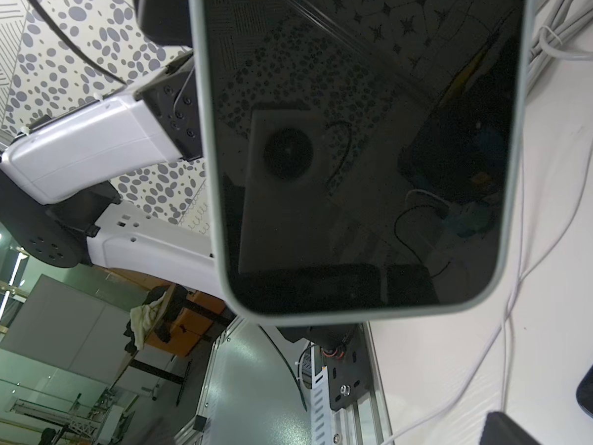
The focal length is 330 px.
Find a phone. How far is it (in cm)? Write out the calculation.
Location: (353, 128)
Opposite edges: (203, 139), (518, 139)
Size in the image = 518 − 203 = 315 px
True size ≈ 7.1 cm
Distance from the camera = focal length × true size ÷ size in the image = 330 × 7.1 ÷ 315 = 7.4 cm
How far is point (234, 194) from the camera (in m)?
0.072
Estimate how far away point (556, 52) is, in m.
0.370
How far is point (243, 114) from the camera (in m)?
0.069
